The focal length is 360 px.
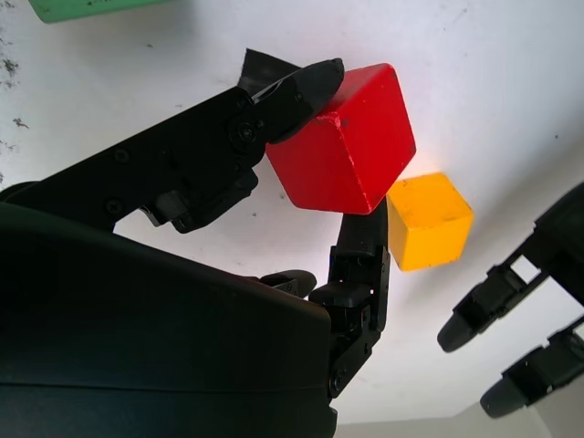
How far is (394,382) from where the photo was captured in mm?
609

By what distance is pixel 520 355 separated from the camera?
0.625 m

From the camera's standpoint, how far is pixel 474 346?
548mm

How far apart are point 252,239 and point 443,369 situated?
487 mm

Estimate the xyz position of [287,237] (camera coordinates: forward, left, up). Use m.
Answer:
(0.291, 0.010, -0.014)

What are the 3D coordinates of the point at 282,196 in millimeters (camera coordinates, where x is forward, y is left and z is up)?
(258, 12, 17)

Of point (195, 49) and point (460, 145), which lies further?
point (460, 145)

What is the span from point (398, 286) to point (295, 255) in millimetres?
134

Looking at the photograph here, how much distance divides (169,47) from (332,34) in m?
0.082

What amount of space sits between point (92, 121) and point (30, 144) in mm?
38

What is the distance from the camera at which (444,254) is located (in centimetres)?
26.0

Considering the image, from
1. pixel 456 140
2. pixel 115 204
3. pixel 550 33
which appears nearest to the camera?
pixel 115 204

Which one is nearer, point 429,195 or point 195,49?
point 195,49

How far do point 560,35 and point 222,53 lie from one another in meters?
0.193

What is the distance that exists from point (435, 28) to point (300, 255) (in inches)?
7.63

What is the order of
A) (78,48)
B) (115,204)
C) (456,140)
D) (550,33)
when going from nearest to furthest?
1. (115,204)
2. (78,48)
3. (550,33)
4. (456,140)

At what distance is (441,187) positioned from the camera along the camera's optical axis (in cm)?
25.7

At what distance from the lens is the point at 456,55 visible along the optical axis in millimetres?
204

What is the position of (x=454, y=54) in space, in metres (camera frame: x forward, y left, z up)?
(0.203, -0.089, 0.095)

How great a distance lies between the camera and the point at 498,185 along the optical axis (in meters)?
0.292

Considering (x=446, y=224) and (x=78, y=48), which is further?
(x=446, y=224)

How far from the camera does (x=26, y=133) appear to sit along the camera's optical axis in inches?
7.50

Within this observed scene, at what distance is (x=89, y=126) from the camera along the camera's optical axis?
0.637 ft
